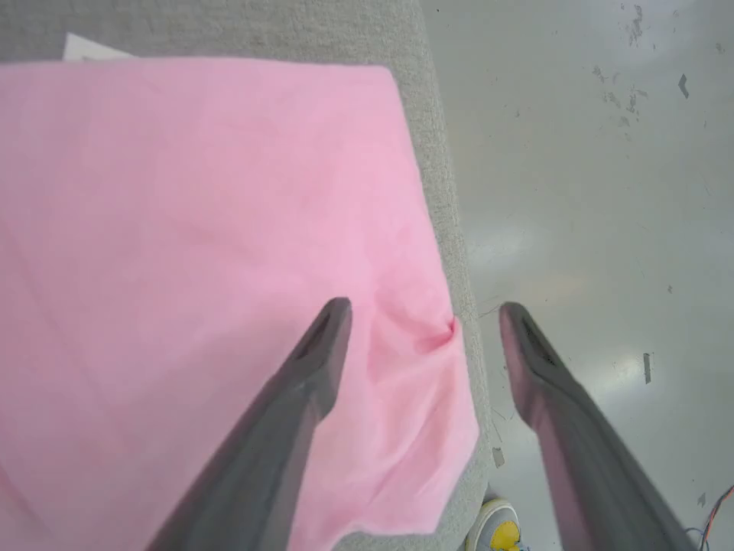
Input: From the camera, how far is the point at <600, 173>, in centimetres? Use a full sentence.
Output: The distance between the lens and the point at <600, 173> is 50.2 cm.
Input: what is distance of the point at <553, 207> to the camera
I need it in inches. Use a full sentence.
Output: Measured from the camera, the point at <553, 207> is 18.8 in away.
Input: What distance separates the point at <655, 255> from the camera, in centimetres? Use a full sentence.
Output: Relative to the camera, the point at <655, 255> sits at a depth of 54.3 cm.
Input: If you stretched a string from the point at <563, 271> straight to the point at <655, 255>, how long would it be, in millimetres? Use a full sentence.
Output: The vector from the point at <563, 271> to the point at <655, 255> has a length of 199 mm.
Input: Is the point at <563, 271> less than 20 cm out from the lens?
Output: No
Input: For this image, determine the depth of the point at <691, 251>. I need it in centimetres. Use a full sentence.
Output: From the viewpoint of this photo, the point at <691, 251> is 57.7 cm away.
